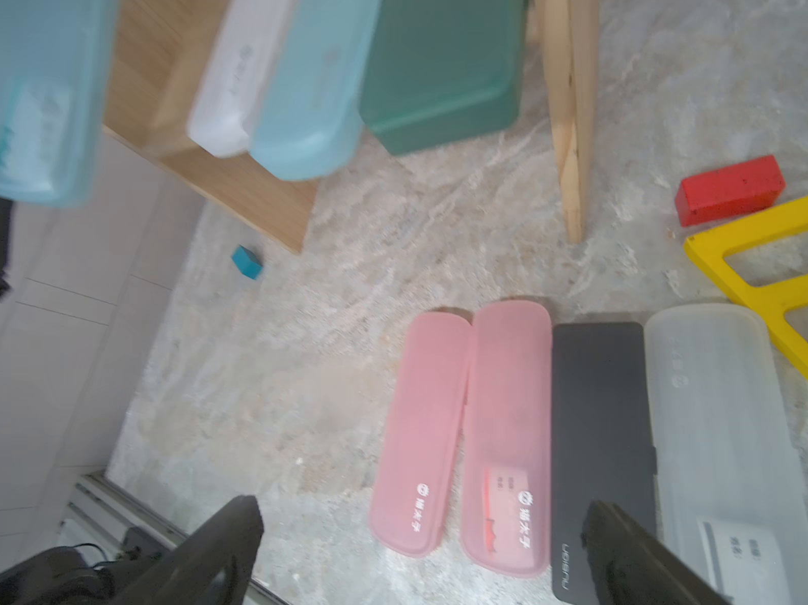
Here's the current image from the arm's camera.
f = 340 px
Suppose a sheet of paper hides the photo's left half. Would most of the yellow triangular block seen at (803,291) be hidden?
no

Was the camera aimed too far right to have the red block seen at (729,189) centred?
no

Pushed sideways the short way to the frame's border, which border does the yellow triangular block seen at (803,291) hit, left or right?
right

